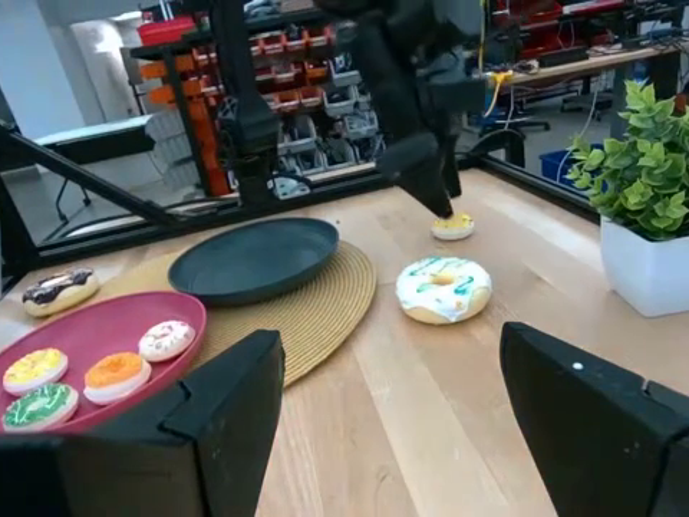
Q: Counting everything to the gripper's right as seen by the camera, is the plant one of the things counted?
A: Yes.
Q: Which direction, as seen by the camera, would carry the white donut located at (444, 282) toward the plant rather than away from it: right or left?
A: Right.
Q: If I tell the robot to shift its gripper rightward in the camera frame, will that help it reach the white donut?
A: Yes.
